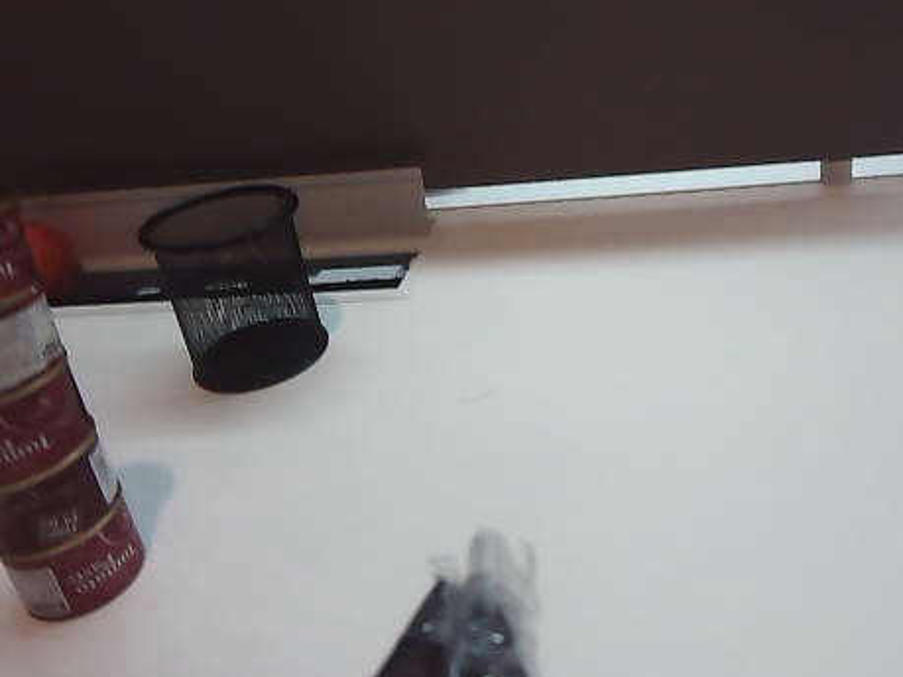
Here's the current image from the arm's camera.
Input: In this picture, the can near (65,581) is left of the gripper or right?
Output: left
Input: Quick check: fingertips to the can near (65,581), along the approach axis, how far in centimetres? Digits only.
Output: 19
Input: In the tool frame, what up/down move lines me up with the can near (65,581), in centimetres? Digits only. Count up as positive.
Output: -24
